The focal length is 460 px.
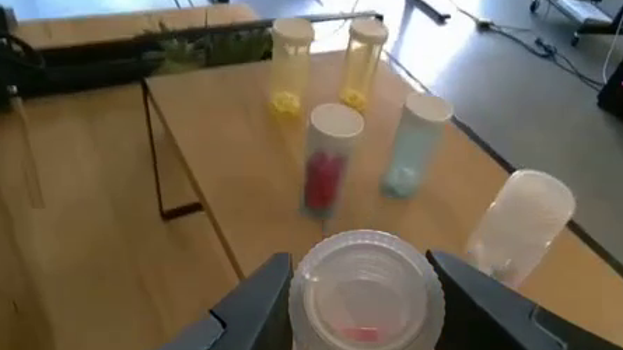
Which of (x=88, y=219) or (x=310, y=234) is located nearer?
(x=310, y=234)

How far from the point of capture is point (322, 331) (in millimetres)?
85

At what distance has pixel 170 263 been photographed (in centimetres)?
38.6

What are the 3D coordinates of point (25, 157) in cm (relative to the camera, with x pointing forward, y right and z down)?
(44.9, -28.1, -1.7)

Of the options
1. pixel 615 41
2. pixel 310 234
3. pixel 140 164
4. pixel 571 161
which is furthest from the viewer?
pixel 615 41

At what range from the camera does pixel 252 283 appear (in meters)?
0.086

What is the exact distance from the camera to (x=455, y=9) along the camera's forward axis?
10.154ft

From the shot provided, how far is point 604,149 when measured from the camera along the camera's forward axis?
2.120 metres

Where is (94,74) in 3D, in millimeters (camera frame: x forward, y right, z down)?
(543, -256, -118)

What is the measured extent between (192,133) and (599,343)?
0.260m

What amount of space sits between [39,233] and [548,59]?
298.9cm

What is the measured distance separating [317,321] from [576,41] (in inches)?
137.27

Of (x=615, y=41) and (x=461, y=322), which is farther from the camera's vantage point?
(x=615, y=41)

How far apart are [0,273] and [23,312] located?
4.3cm

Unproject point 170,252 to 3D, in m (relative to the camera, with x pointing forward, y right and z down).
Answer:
(0.394, -0.123, 0.068)

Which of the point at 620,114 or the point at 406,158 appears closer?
the point at 406,158

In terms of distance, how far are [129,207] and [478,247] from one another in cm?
31.9

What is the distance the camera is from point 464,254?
0.811 ft

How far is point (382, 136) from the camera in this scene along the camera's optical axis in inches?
12.41

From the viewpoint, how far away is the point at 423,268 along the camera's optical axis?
0.090 m

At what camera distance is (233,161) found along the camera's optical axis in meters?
0.276

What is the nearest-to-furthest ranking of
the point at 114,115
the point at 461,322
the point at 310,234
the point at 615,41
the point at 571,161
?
the point at 461,322 < the point at 310,234 < the point at 114,115 < the point at 571,161 < the point at 615,41

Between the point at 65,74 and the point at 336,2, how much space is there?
8.592ft
